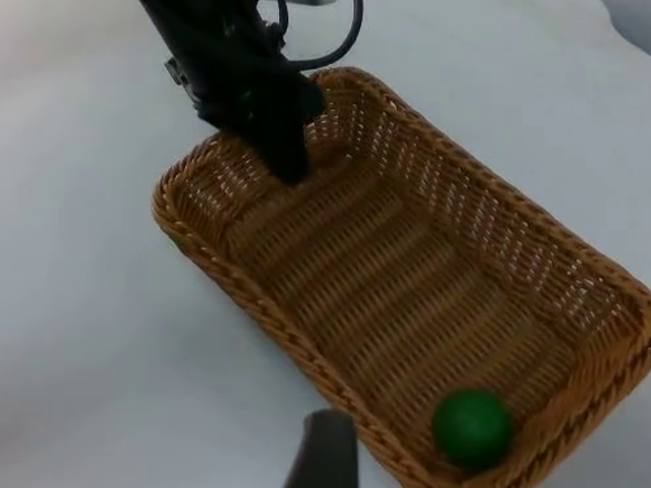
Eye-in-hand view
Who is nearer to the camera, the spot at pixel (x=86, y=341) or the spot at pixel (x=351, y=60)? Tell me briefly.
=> It looks like the spot at pixel (x=86, y=341) is nearer.
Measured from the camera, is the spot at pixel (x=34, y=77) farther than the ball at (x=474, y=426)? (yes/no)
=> Yes
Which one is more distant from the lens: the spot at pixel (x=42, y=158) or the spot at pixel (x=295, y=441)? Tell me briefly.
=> The more distant is the spot at pixel (x=42, y=158).
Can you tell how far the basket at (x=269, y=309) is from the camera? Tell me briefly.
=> I'd estimate 46.8 cm.
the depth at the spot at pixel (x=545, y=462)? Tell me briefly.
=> Estimated at 41.7 cm.
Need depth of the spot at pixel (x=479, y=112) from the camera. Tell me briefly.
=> It's 65.8 cm away.
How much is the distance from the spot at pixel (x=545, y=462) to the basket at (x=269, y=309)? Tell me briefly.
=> Close to 17.2 cm.
